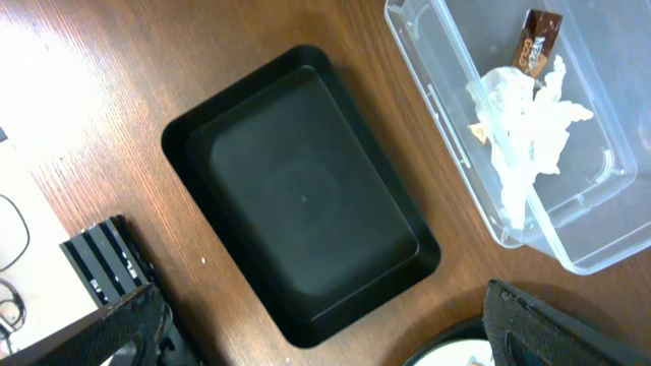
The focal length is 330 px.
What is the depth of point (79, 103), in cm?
35.0
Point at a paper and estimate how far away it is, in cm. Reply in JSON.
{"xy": [534, 118], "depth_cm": 33.9}
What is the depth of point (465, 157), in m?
0.376
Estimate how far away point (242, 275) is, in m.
0.342
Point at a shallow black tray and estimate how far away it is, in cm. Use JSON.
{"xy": [272, 150], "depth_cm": 36.4}
